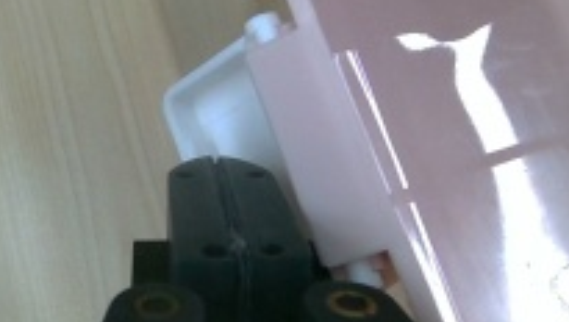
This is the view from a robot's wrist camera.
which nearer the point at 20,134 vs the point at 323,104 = The point at 323,104.
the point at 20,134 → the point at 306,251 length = 17.0 cm.
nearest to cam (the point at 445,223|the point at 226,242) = The point at 226,242.
